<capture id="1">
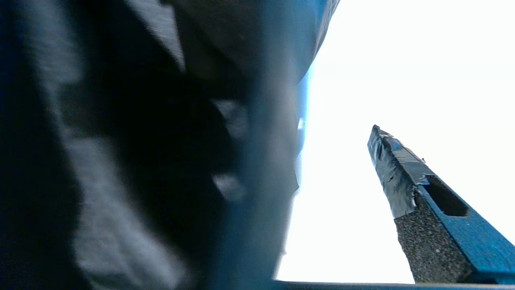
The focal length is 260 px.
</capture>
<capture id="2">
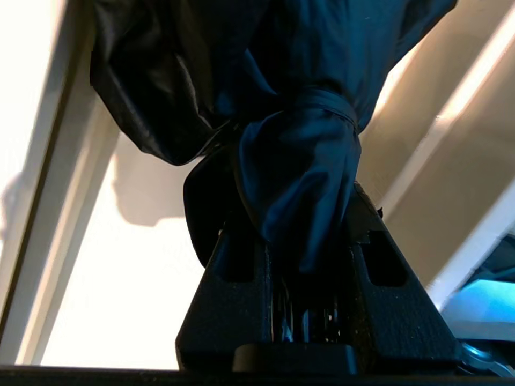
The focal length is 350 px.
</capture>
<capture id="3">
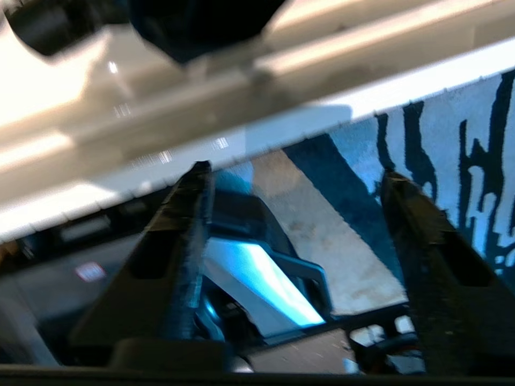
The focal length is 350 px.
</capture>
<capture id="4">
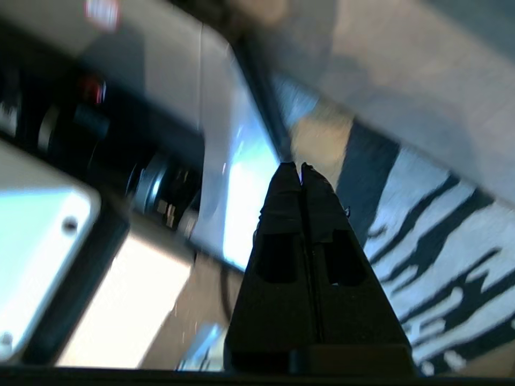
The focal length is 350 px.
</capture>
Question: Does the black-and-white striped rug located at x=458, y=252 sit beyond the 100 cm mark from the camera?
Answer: no

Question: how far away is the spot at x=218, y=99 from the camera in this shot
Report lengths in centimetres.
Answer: The depth is 32.7 cm.

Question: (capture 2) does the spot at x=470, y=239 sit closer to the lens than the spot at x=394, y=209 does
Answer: yes

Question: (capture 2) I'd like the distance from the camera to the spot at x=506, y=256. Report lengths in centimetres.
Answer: Its depth is about 48.1 cm.

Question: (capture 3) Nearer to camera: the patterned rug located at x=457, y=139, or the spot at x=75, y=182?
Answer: It's the spot at x=75, y=182.

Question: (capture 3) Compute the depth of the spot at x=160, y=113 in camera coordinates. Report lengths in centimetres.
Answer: 23.5 cm or so.

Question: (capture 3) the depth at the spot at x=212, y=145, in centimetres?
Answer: I'd say 18.9 cm.

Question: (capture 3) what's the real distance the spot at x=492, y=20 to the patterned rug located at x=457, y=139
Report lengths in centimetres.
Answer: My estimate is 56.2 cm.

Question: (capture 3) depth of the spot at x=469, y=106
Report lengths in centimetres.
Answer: It's about 65.3 cm away.

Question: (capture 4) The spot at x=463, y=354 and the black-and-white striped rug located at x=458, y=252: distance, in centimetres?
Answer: 29.0 cm

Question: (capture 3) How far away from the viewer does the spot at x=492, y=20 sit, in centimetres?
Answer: Maybe 19.6 cm.

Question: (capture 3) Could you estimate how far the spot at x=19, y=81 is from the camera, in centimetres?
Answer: Depth: 25.4 cm.

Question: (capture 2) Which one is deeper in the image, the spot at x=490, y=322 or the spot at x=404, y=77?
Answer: It's the spot at x=490, y=322.

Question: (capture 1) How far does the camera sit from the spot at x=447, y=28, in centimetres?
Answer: Approximately 48.2 cm.

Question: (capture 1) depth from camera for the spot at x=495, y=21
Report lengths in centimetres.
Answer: That's 47.2 cm.

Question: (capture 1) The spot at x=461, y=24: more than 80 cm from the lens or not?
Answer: no

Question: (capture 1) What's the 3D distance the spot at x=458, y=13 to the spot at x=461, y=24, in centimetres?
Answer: Looks like 2.1 cm.

